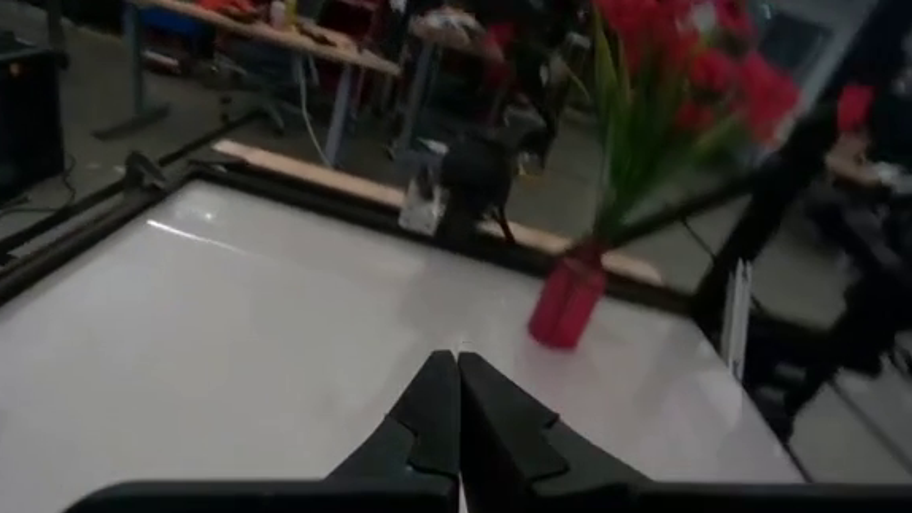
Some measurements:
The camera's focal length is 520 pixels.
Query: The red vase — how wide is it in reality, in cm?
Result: Around 5.7cm across.
